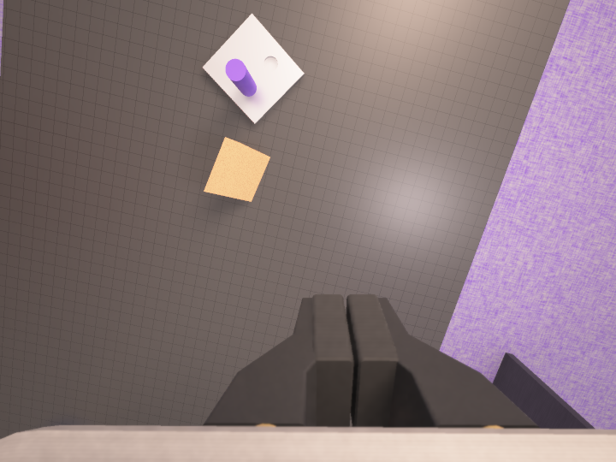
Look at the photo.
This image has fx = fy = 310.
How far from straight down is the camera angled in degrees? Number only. 12
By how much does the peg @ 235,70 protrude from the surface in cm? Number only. 6
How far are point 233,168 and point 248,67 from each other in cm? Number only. 11
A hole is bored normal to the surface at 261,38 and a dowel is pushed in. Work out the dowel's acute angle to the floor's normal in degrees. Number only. 0
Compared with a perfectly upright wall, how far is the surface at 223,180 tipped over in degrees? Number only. 34
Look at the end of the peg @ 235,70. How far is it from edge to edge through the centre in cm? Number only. 2
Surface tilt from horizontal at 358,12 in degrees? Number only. 0
